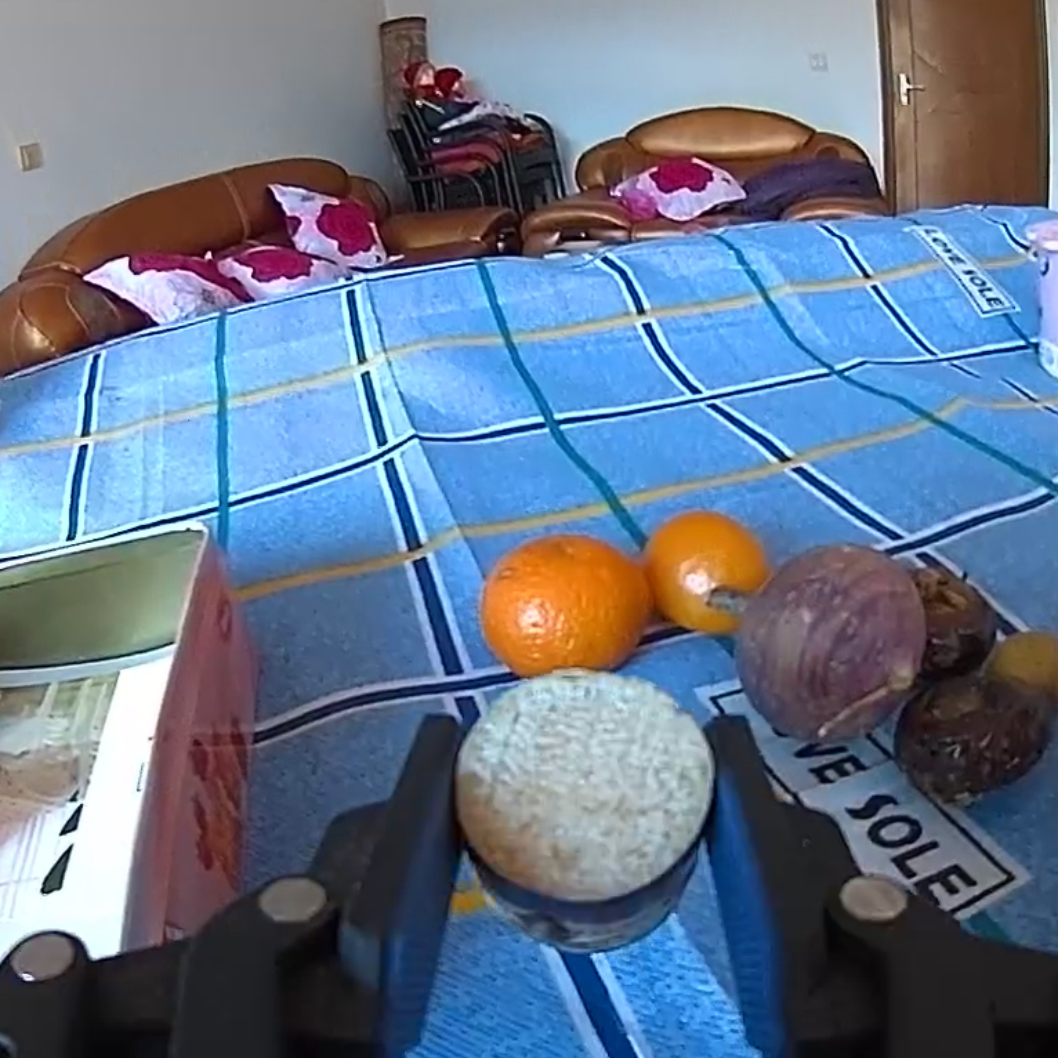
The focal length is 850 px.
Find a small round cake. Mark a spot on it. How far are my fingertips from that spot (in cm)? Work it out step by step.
Where the fingertips would meet: pixel (580, 746), depth ~ 13.1 cm
Small round cake: pixel (587, 805), depth ~ 10.2 cm
Forward = object depth - fingertip depth = 10.2 - 13.1 = -2.9 cm
Right of the fingertips ~ 0.1 cm
Down from the fingertips ~ 0.0 cm
Straight-line distance = sqrt(forward**2 + right**2 + down**2) = sqrt((-2.9)**2 + 0.1**2 + 0.0**2) = 2.9 cm
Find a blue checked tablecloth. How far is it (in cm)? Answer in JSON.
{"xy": [470, 412], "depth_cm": 39.3}
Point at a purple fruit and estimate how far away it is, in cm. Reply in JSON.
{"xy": [829, 640], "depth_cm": 18.2}
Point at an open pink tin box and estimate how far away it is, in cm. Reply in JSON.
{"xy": [214, 729], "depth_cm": 19.2}
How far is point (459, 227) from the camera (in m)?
3.376
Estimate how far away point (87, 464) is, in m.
0.373
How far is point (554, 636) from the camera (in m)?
0.223
